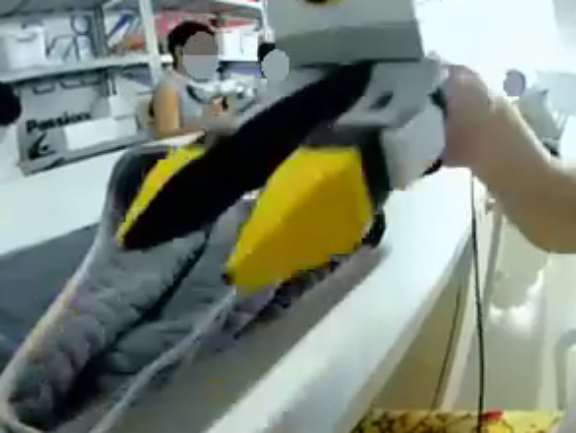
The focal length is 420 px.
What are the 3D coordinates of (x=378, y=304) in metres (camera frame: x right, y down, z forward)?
(0.066, 0.060, 0.288)

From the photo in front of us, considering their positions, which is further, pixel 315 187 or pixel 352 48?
pixel 352 48

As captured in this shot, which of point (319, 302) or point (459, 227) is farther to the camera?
point (459, 227)

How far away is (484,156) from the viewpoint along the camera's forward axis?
0.778 ft

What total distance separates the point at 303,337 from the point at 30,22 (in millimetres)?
3679

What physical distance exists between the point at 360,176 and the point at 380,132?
1.6 centimetres

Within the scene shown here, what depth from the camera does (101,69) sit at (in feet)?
10.988

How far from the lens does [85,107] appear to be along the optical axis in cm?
327.7

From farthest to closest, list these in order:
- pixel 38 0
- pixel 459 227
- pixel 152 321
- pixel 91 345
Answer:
pixel 38 0 → pixel 459 227 → pixel 152 321 → pixel 91 345

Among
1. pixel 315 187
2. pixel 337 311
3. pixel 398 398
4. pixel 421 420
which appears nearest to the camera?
pixel 315 187

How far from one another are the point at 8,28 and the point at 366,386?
3612mm

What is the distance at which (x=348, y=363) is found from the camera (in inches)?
8.78

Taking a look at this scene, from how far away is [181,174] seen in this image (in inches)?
6.02

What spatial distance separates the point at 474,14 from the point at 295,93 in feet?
22.093

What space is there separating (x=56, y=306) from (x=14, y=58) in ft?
8.325

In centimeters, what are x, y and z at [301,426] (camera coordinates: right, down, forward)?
(1.0, 9.6, 17.6)

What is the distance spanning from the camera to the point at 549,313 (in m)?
1.911

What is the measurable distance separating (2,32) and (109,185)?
130.08 inches

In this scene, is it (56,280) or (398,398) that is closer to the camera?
(56,280)

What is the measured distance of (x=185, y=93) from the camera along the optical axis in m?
2.050

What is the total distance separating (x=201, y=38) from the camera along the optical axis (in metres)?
2.036

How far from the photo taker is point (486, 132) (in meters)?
0.225

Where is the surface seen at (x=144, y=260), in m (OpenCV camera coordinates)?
(-0.102, 0.031, 0.281)
